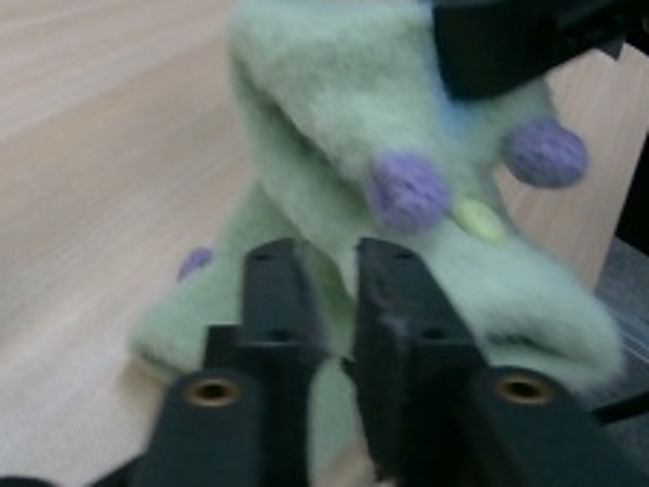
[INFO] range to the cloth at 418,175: 116 millimeters
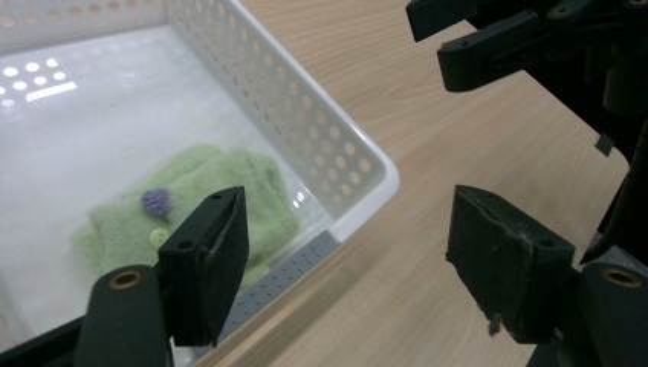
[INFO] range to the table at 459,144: 367 millimeters
